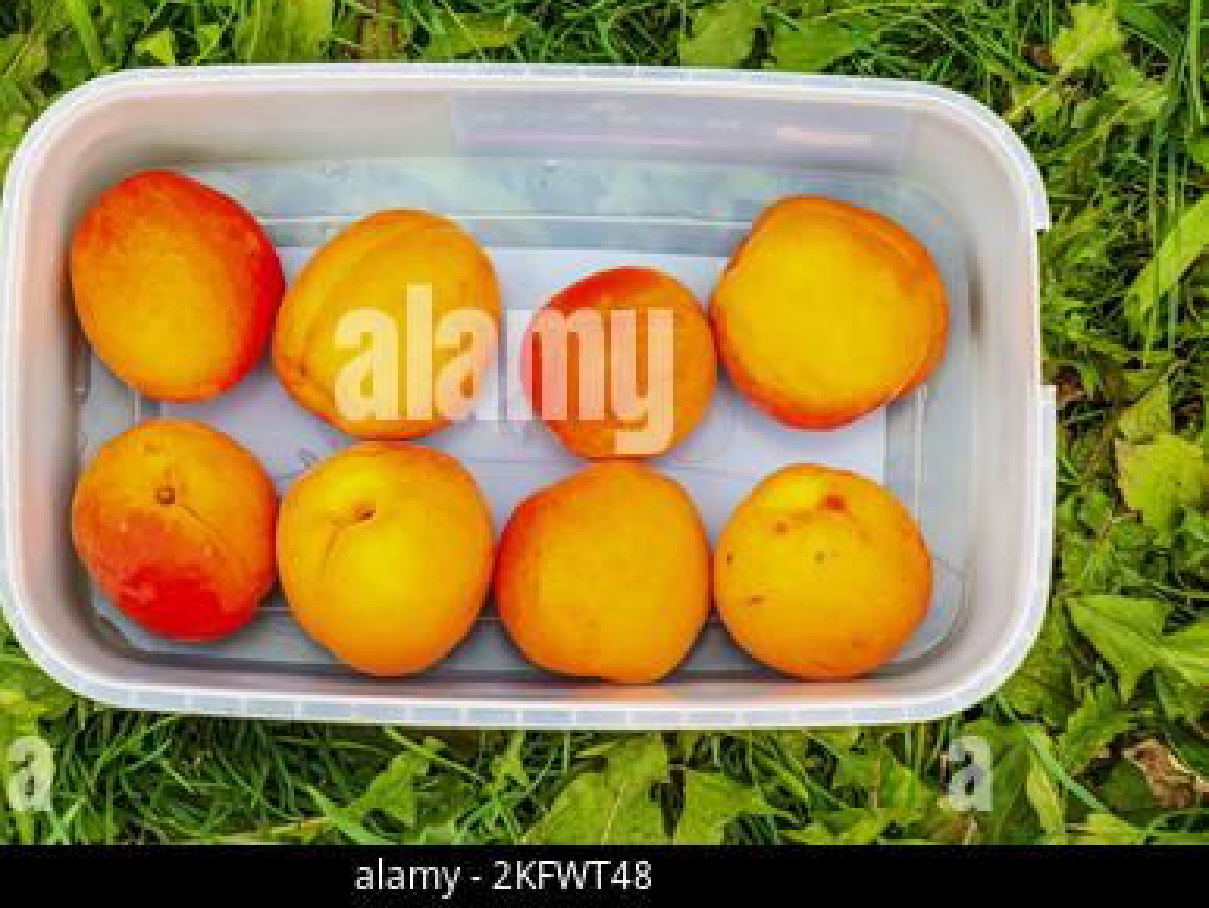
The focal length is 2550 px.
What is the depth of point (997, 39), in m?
0.595
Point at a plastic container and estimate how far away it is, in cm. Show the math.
Location: (537, 236)
Edge pixels: (1, 349), (1035, 367)
Span in the image = √((1035 − 1)² + (367 − 349)²) = 1034 px
True span ≈ 22.9 cm
Distance = focal length × true span / span in the image = 2550 × 22.9 / 1034 = 56.5 cm
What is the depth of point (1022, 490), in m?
0.545
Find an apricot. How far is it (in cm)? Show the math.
Location: (828, 311)
Edge pixels: (715, 327), (944, 299)
Span in the image = √((944 − 715)² + (327 − 299)²) = 231 px
True span ≈ 4.9 cm
Distance = focal length × true span / span in the image = 2550 × 4.9 / 231 = 54.1 cm
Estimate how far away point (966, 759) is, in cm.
57.6
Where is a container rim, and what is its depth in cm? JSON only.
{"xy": [499, 712], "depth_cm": 53.4}
